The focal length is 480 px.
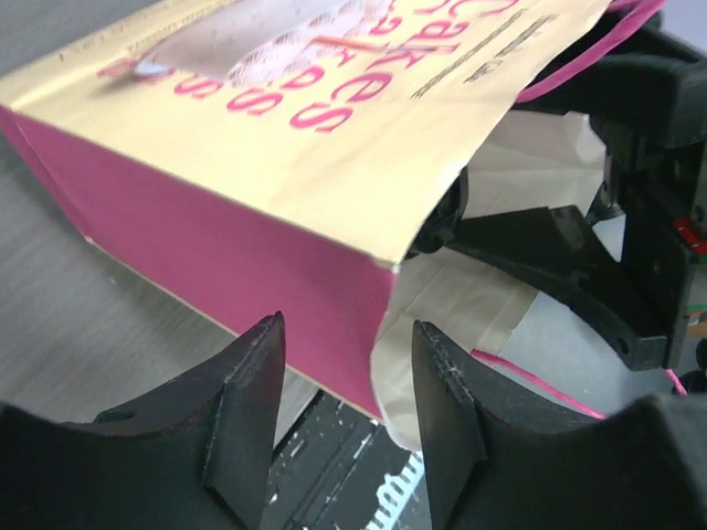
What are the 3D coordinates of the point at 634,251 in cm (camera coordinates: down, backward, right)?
(-0.6, -19.8, 11.8)

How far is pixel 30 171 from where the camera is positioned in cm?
31.9

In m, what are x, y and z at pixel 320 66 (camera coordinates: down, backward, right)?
(-0.075, -0.180, -0.012)

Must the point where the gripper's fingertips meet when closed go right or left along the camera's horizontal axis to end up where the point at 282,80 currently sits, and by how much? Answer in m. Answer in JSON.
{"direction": "left", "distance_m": 0.025}

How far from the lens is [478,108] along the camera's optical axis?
0.440ft

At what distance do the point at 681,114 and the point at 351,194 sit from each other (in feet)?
0.305

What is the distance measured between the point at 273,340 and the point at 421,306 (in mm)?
133

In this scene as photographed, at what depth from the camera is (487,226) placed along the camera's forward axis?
0.833 ft

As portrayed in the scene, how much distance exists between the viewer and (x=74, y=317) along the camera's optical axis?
0.319 meters

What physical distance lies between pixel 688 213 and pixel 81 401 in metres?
0.351

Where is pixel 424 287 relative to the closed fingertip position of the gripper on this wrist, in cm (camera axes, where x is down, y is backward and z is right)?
(-0.7, -10.7, 4.0)

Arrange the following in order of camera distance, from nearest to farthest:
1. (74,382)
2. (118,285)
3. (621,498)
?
(621,498)
(74,382)
(118,285)

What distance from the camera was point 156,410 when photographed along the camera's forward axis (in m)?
0.074

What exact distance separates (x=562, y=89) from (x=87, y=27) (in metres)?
0.348

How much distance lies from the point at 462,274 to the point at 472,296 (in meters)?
0.016

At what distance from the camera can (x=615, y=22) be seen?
16.3cm

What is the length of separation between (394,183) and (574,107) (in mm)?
84

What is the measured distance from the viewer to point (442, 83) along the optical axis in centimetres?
15.1

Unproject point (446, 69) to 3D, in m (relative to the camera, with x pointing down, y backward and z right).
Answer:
(-0.065, -0.157, 0.031)

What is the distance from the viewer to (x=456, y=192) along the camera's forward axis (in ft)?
0.843

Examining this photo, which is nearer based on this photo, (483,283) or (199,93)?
(199,93)

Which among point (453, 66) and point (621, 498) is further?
point (453, 66)

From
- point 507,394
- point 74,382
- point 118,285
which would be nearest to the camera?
point 507,394

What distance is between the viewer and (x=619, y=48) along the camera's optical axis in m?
0.158

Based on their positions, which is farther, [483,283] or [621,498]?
[483,283]

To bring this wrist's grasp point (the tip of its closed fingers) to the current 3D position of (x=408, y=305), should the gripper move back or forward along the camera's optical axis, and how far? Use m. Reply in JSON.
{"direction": "forward", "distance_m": 0.101}

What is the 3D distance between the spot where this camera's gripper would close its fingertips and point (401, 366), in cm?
9.2
